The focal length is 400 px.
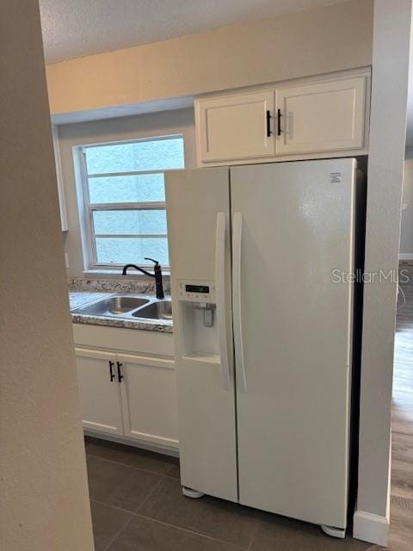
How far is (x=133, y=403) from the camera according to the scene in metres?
2.43

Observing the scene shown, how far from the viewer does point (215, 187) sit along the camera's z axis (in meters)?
1.78

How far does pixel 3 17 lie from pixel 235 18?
4.94 feet

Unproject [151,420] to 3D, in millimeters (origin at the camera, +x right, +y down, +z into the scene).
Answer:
(-333, 869, 2400)

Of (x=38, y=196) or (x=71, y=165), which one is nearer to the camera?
(x=38, y=196)

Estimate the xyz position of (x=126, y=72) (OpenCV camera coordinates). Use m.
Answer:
(-0.44, -1.12, 2.21)

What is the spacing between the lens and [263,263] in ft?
5.75

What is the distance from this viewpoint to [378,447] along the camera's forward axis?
1.80m

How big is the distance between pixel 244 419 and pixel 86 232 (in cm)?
204

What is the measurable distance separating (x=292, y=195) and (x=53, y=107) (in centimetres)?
169

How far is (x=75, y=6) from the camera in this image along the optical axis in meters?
1.67

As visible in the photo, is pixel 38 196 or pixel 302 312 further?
pixel 302 312

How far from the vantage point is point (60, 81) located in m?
2.40

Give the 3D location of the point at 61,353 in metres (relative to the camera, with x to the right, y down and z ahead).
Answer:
(-0.28, 0.15, 0.78)

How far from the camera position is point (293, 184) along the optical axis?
1656 millimetres

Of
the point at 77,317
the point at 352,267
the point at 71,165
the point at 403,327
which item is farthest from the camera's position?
the point at 403,327

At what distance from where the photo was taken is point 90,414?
258 cm

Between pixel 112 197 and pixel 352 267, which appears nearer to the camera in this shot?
pixel 352 267

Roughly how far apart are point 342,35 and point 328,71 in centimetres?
15

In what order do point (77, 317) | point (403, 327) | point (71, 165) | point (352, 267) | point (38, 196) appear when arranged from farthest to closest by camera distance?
point (403, 327) → point (71, 165) → point (77, 317) → point (352, 267) → point (38, 196)

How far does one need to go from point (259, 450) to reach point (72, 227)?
223cm

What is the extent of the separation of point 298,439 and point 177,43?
80.1 inches

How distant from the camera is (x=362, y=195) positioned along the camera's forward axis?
1859 mm
